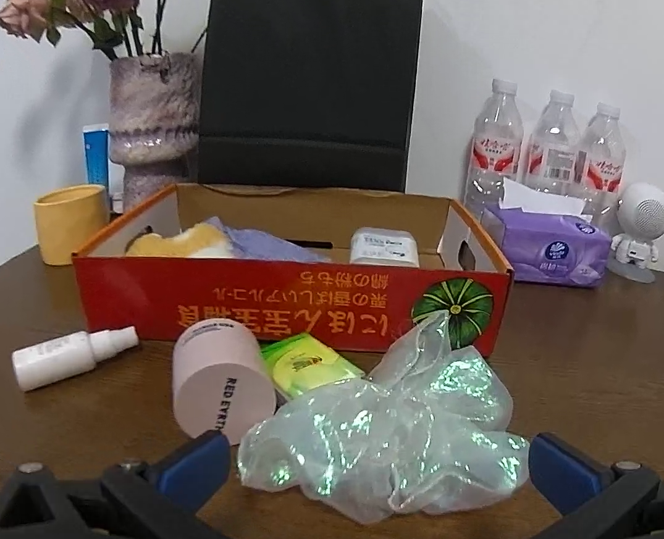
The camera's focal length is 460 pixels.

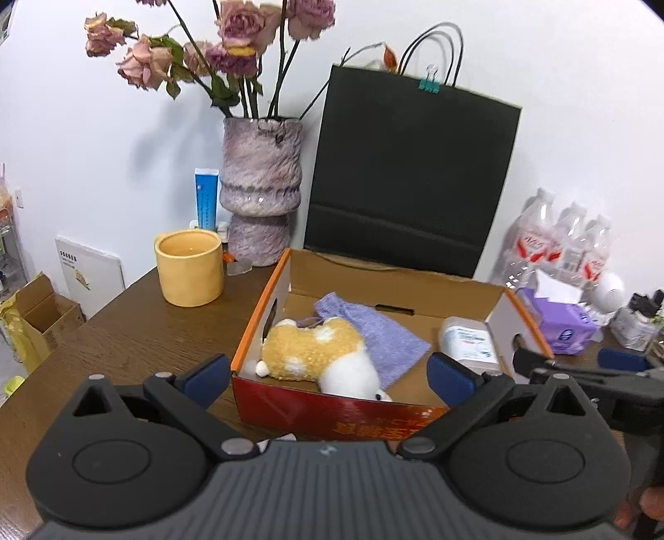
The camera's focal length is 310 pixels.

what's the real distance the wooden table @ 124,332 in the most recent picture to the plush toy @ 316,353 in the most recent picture Approx. 25 centimetres
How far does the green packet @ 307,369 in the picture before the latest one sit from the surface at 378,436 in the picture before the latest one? Approx. 9 centimetres
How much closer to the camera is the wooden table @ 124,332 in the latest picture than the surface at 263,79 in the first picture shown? 18 centimetres
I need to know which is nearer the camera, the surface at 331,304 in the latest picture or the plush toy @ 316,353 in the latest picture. The plush toy @ 316,353 in the latest picture
